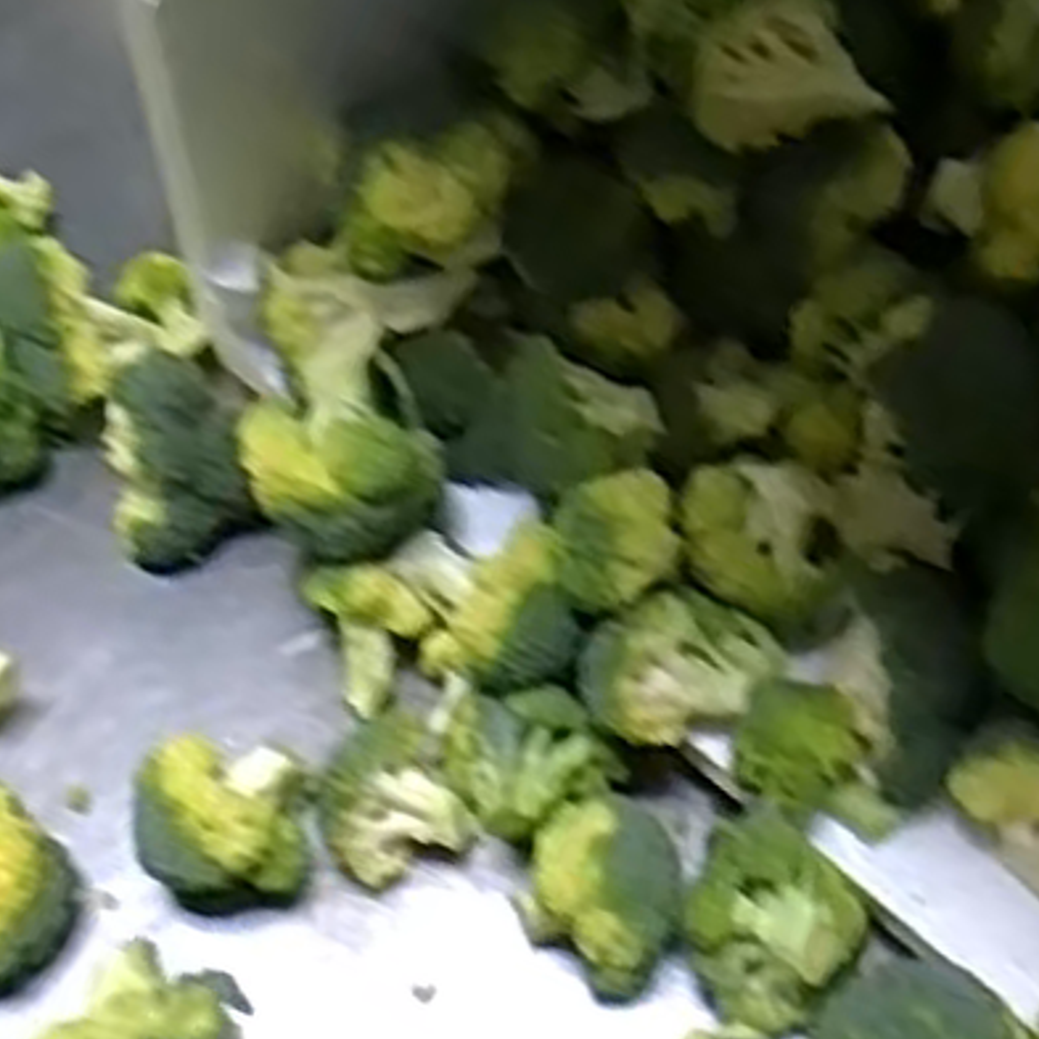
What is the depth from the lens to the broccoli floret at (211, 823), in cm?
47.9
